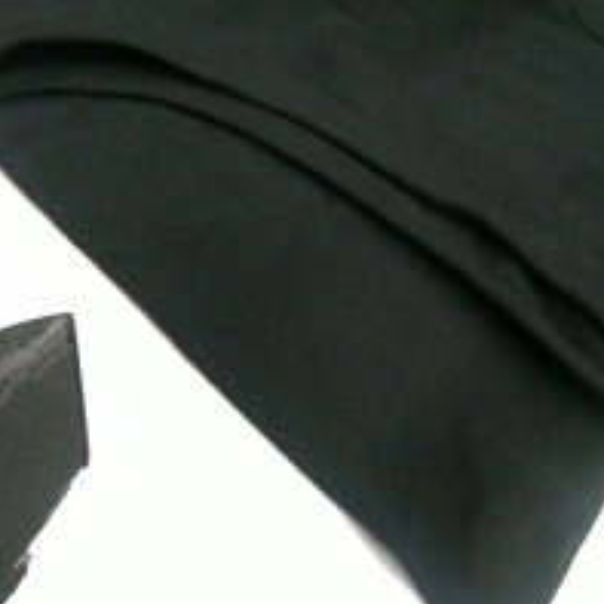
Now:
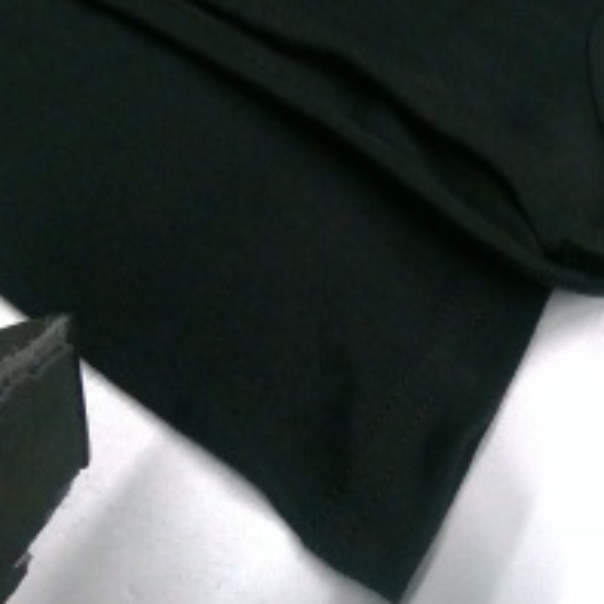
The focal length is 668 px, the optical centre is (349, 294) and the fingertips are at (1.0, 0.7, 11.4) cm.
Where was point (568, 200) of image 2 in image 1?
out of view
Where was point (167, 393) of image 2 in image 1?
[335, 479]
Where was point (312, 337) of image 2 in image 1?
[447, 445]
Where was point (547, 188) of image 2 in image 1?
out of view
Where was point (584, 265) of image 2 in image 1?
out of view
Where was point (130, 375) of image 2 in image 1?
[308, 460]
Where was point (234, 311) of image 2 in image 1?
[387, 417]
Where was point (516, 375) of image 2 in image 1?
out of view
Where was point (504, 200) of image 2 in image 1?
out of view
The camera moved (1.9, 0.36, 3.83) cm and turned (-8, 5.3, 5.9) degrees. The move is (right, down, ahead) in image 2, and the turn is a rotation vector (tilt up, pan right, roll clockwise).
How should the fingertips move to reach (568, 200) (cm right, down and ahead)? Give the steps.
In image 1: out of view, so can't triangulate
Depth ≈ 16.1 cm
Right of the camera = (x - centre x) · depth / focal length = (568 - 349) · 16.1 / 668 = 5.3 cm
Down from the camera = (y - centre y) · depth / focal length = (200 - 294) · 16.1 / 668 = -2.3 cm
From the fingertips = (right, down, depth) - fingertips = (5.3, -2.3, 16.1) - (1.0, 0.7, 11.4) = (4.3, -3.0, 4.7) cm
Between the fingers? no
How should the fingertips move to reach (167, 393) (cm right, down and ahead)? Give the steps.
In image 1: (335, 479)
Lens distortion: small
Corrected for the turn = (335, 479) rotated by (8, -5.3, -5.9) degrees = (288, 386)
Parallax in x = 288 - 167 = 121 px
Pixels from centre = 288 - 349 = -61 px
Depth = (focal length · move right - pixels from centre · move ahead) / parallax = (668 · 1.9 - (-61) · 3.83) / 121 = (1269.2 - (-233.63)) / 121 = 1502.83 / 121 = 12.4 cm
Right of the camera = (x - centre x) · depth / focal length = (167 - 349) · 12.4 / 668 = -3.4 cm
Down from the camera = (y - centre y) · depth / focal length = (393 - 294) · 12.4 / 668 = 1.8 cm
From the fingertips = (right, down, depth) - fingertips = (-3.4, 1.8, 12.4) - (1.0, 0.7, 11.4) = (-4.4, 1.1, 1.0) cm
Between the fingers? maybe
